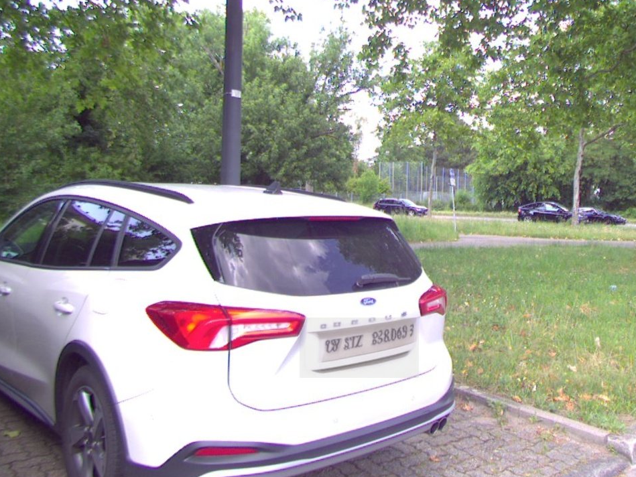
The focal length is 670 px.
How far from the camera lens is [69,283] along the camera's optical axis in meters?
3.60

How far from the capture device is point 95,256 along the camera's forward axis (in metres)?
3.65

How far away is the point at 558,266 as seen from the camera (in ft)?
38.3

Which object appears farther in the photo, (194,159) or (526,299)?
(194,159)

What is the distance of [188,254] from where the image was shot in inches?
118

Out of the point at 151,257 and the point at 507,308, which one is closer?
the point at 151,257

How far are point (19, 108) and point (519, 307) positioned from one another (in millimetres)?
14132

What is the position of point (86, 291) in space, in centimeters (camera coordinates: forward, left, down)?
(341, 111, 24)

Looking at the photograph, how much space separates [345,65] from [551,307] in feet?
66.9

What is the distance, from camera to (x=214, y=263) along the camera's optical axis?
115 inches

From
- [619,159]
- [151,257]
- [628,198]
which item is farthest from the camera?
[619,159]

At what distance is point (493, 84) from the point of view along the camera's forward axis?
117ft

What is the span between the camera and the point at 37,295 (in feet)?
12.8

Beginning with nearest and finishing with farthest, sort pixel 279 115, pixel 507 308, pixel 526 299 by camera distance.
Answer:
1. pixel 507 308
2. pixel 526 299
3. pixel 279 115

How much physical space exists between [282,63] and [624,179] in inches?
1689

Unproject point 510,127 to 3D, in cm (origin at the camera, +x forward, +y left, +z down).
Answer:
(3362, -1002, -557)

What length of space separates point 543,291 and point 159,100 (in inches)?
677

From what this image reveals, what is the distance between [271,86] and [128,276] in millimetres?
23601

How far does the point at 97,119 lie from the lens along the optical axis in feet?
77.8

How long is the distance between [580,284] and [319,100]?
19837 millimetres

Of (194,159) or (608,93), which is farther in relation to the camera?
(608,93)

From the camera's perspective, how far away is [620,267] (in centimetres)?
1179

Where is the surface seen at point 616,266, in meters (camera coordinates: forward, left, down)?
(11.80, -5.50, 0.52)
